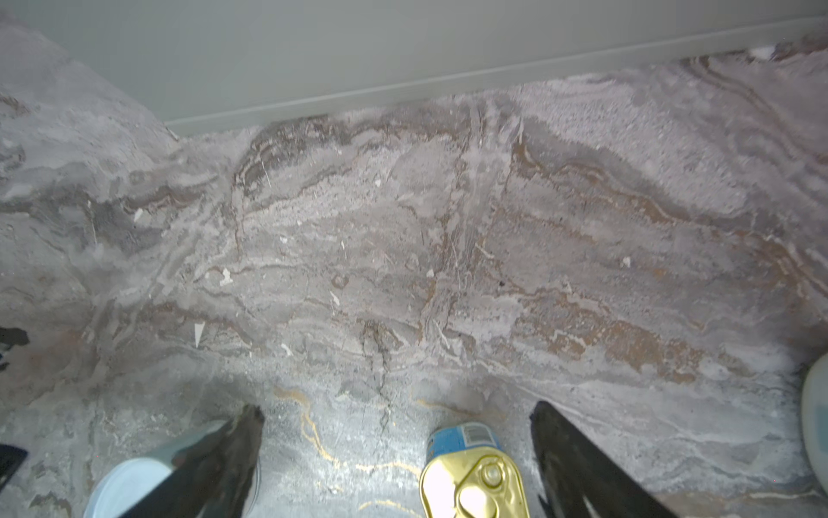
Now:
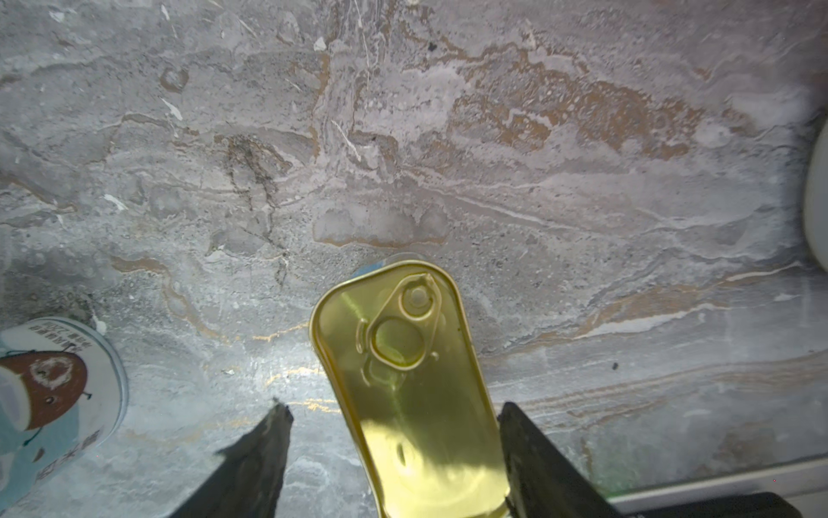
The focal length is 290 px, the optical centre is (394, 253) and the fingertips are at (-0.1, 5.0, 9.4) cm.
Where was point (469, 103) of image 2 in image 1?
[526, 322]
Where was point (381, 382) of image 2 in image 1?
out of view
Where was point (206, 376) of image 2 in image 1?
[317, 491]
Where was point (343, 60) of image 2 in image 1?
[443, 284]
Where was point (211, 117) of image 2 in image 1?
[357, 306]
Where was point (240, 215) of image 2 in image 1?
[363, 372]
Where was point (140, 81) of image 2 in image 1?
[320, 280]
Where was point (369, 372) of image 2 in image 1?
out of view
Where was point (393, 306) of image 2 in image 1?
[475, 477]
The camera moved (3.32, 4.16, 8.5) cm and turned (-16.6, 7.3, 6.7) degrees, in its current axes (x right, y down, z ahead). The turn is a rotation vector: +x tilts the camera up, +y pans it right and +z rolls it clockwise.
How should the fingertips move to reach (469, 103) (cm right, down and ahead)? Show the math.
In image 1: (526, 322)
Lens distortion: small, but non-square pixels can throw off triangulation
Depth by eye ~ 14.1 cm
Right of the camera ~ 3.7 cm
Down from the camera ~ -6.9 cm
From the fingertips = (right, down, depth) - fingertips = (3.7, -6.9, 14.1) - (-0.1, 5.0, 9.4) = (3.8, -11.9, 4.7) cm
Would the fingertips close on that exact spot? no
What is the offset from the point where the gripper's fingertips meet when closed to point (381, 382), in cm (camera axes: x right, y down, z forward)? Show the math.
In image 1: out of view, so can't triangulate
Depth by eye ~ 10.6 cm
Right of the camera ~ -0.5 cm
Down from the camera ~ 4.4 cm
From the fingertips = (right, down, depth) - fingertips = (-0.5, 4.4, 10.6) - (-0.1, 5.0, 9.4) = (-0.4, -0.6, 1.2) cm
Would the fingertips close on that exact spot? maybe
